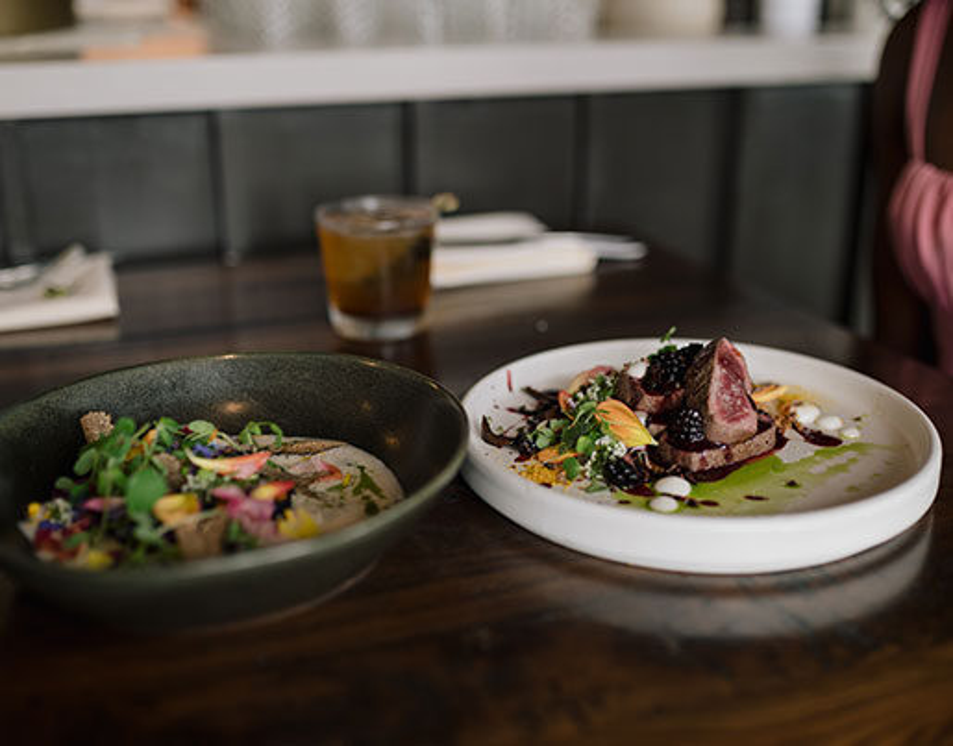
Operator: Does the amber drink in glass fit in 40mm of space side to side?
Robot: Nope
Operator: Longest side of the plate of food near (x=700, y=454) — how long? Use a full sentence.
Robot: In real life, the plate of food near (x=700, y=454) is about 248mm long.
Operator: How long is the white ceramic plate near (x=733, y=521), measured along its longest visible side? Use a full sentence.
Robot: At full length, the white ceramic plate near (x=733, y=521) measures close to 240mm.
Operator: What distance separates the plate of food near (x=700, y=454) from the camera? Use a full sentence.
Robot: The photo places the plate of food near (x=700, y=454) at a depth of 829mm.
Operator: How long is the seared steak slice near (x=720, y=448), measured along its longest visible side? Use a full sentence.
Robot: The object referred to as the seared steak slice near (x=720, y=448) is roughly 63mm long.
Operator: which is deeper the amber drink in glass or the seared steak slice near (x=720, y=448)
Use a full sentence.
Robot: Of the amber drink in glass and the seared steak slice near (x=720, y=448), the more distant from the viewpoint is the amber drink in glass.
